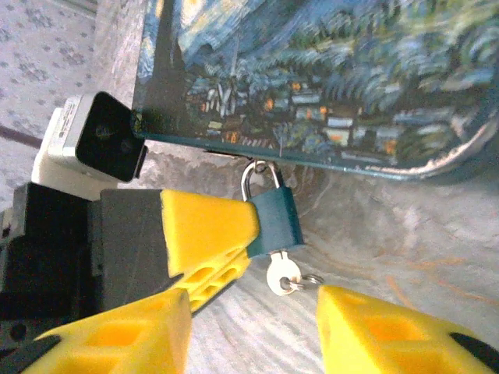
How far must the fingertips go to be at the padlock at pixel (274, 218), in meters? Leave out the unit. 0.037
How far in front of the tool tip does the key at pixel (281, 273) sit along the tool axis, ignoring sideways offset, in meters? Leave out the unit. 0.024
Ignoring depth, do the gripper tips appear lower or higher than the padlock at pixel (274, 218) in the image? lower
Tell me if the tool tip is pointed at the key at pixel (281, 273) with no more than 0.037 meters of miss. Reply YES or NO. YES
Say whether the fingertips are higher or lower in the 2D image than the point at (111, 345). higher
